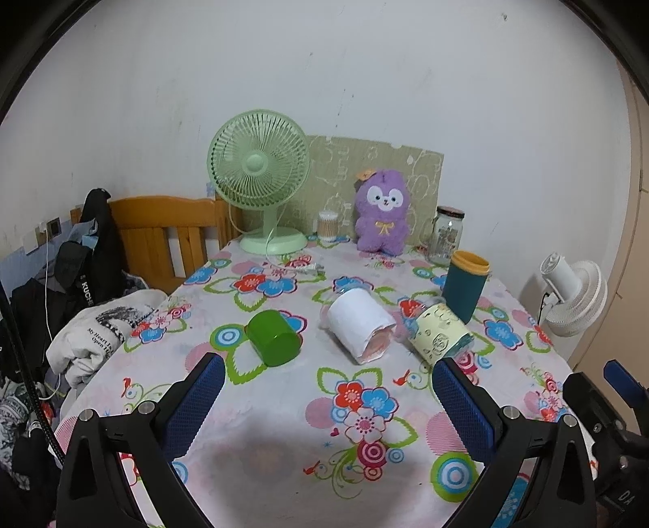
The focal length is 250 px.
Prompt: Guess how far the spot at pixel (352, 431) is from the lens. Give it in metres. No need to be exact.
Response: ~0.21 m

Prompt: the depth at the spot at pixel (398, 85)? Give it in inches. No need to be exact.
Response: ~20 in

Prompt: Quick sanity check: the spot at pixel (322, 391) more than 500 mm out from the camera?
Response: no

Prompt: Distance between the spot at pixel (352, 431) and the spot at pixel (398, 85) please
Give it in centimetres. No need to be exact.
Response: ~76 cm

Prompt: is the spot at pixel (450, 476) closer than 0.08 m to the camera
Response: no

